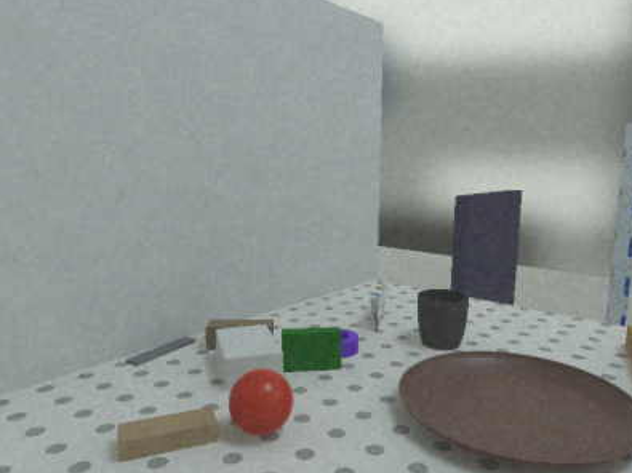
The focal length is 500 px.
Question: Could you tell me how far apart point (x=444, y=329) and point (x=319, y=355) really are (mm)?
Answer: around 167 mm

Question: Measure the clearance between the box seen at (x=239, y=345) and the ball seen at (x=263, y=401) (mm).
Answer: around 61 mm

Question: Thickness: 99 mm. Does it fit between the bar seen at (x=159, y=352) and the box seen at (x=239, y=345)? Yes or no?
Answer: no

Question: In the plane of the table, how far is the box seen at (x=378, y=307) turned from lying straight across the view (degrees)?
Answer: around 75°

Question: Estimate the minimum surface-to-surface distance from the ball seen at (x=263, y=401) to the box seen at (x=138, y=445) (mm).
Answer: around 12 mm

